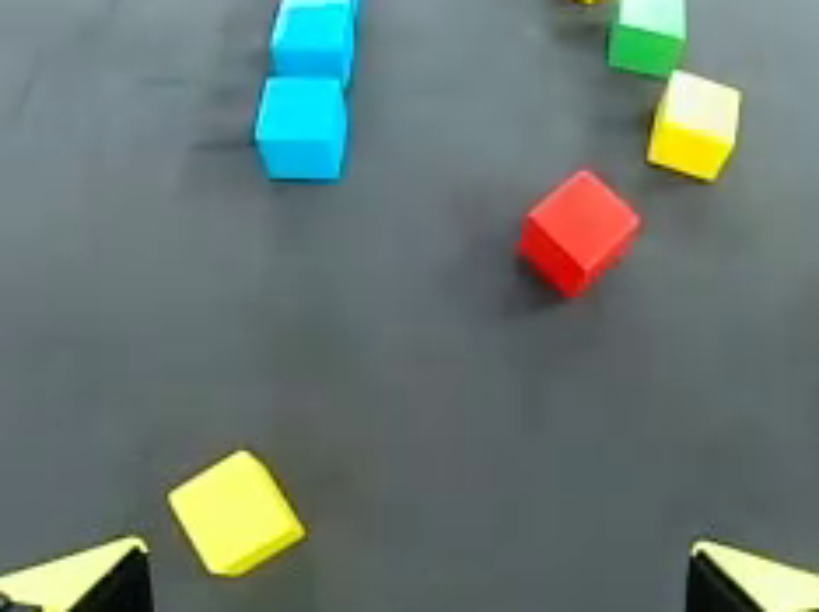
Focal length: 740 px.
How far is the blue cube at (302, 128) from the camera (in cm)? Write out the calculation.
Actual size ≈ 4.1 cm
Edges: (302, 78), (302, 180)
Size in the image = 180 - 78 = 102 px
Distance from the camera = focal length × actual size / size in the image = 740 × 4.1 / 102 = 29.7 cm
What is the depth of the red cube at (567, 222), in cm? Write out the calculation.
Actual size ≈ 3.3 cm
Edges: (545, 200), (610, 265)
Size in the image = √((610 - 545)² + (265 - 200)²) = 92 px
Distance from the camera = focal length × actual size / size in the image = 740 × 3.3 / 92 = 26.5 cm
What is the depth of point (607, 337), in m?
0.272
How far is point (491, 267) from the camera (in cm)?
28.3
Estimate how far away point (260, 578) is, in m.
0.239
